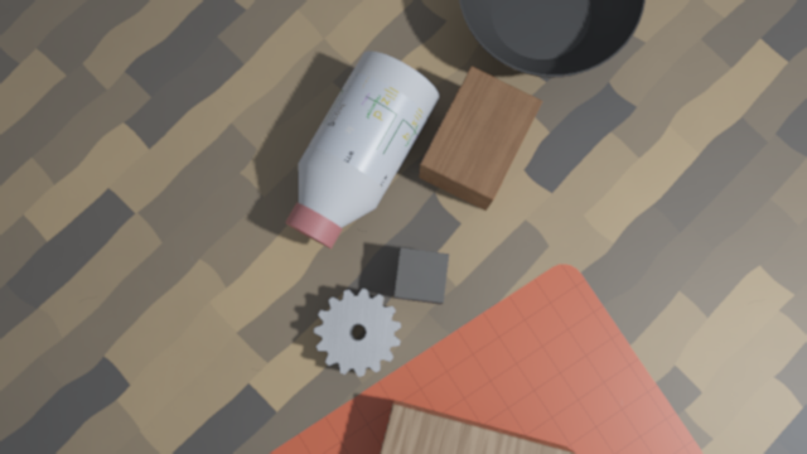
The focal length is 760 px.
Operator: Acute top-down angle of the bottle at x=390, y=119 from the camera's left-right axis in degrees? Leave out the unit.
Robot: 61
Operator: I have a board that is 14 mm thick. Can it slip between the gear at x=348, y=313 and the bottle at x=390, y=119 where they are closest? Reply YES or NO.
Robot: YES
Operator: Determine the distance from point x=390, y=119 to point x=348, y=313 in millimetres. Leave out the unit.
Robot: 112
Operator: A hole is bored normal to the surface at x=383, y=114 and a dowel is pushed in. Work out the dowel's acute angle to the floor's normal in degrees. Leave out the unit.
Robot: 15
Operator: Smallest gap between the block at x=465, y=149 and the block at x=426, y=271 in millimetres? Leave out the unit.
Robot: 36
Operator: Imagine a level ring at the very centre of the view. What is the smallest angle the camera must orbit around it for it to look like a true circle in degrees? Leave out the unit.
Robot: 8
